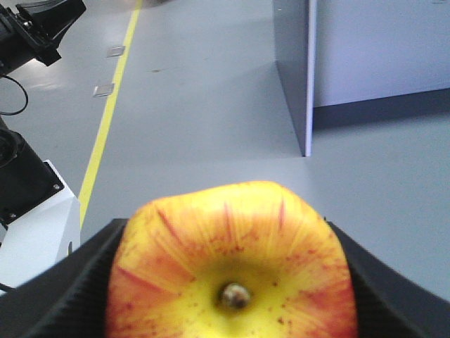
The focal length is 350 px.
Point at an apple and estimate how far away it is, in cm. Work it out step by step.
Location: (232, 261)
Endpoints: (114, 259), (345, 259)
Apparent size = 345 - 114 = 231 px
Actual size ≈ 5.9 cm
Depth = focal length * actual size / apparent size = 350 * 5.9 / 231 = 8.9 cm
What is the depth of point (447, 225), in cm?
122.7
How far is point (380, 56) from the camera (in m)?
1.571
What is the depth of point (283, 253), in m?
0.087
